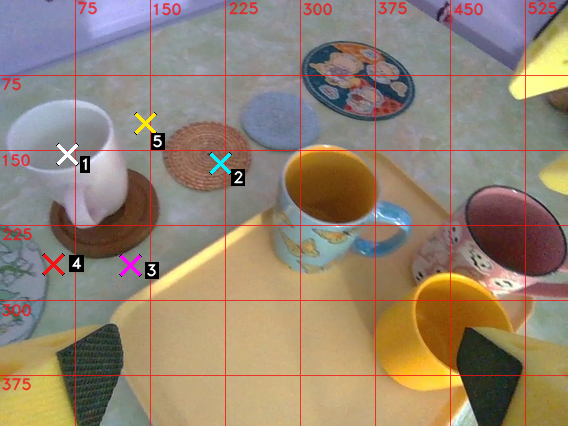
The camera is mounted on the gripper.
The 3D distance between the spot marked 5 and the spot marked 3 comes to 8 inches.
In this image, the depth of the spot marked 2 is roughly 17 inches.
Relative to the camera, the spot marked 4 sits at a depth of 14 inches.
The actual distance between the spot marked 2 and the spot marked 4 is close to 8 inches.
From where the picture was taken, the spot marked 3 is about 14 inches away.
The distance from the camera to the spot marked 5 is 18 inches.
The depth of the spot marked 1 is 13 inches.
